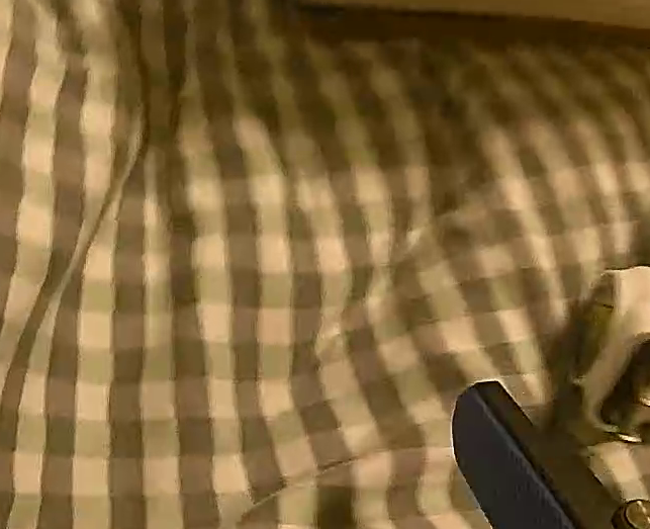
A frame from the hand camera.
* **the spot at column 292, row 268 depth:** 18 centimeters
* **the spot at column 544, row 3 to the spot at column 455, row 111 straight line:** 5 centimeters
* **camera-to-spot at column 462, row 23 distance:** 21 centimeters
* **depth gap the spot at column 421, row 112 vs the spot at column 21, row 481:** 7 centimeters
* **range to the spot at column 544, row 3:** 20 centimeters
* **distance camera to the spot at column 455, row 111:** 20 centimeters
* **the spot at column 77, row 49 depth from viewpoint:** 18 centimeters
